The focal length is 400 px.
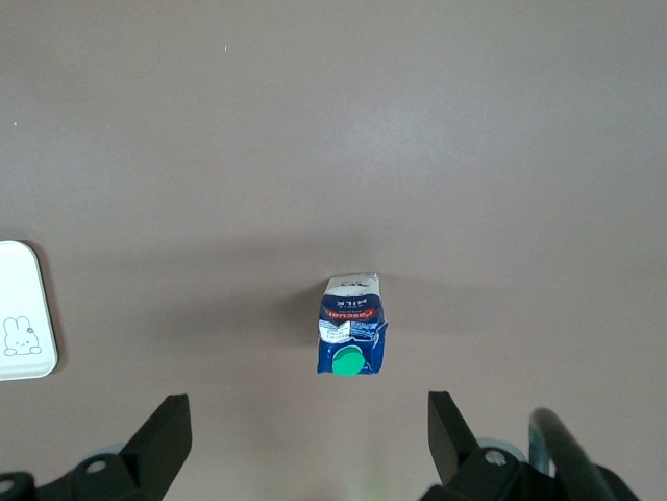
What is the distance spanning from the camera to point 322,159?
0.585m

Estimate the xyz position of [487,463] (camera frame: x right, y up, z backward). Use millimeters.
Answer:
(39, -54, -102)

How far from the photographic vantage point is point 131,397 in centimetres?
65.7

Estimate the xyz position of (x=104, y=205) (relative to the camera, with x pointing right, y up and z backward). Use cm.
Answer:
(-34.8, 7.1, -60.2)

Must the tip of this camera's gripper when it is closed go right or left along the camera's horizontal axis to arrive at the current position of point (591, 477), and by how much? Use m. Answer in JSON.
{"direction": "right", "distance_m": 0.070}

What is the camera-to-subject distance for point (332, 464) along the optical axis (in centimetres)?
67.3

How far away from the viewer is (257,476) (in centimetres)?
67.9

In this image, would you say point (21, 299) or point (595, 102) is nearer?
point (595, 102)

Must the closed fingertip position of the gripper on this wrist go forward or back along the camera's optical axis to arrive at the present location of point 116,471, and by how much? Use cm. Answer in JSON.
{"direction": "back", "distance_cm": 6.2}

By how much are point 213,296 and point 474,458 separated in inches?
22.24

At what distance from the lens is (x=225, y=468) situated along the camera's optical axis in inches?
26.67

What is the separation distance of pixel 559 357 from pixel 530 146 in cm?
33.0

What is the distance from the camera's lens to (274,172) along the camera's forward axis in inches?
23.22

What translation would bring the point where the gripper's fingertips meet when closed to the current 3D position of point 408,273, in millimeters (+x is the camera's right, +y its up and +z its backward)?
(120, 27, -448)

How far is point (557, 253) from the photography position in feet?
1.976

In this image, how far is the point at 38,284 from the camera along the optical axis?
0.617 metres

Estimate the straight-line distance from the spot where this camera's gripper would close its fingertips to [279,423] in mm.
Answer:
550

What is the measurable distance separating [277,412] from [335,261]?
0.883 ft

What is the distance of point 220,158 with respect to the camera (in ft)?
1.927

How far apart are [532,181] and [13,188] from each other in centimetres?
77.1

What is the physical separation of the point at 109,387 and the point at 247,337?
24.8 centimetres

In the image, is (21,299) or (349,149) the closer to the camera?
(349,149)

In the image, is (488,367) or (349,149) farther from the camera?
(488,367)

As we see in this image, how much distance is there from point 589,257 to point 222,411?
62.5 centimetres

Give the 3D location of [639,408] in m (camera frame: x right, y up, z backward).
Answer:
(0.490, -0.252, -0.645)
